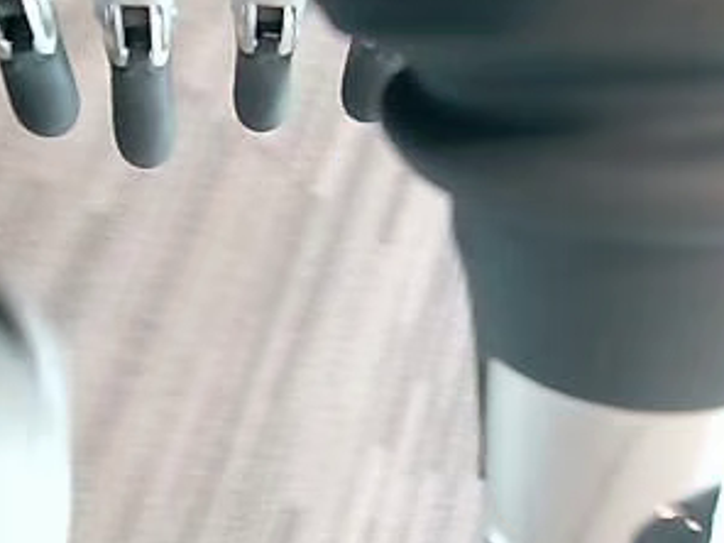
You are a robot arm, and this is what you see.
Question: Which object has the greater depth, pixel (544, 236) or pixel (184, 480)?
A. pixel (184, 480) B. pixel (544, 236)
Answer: A.

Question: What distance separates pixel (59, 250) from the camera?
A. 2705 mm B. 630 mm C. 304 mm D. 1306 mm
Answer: B.

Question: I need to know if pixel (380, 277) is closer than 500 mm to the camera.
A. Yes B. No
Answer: B.

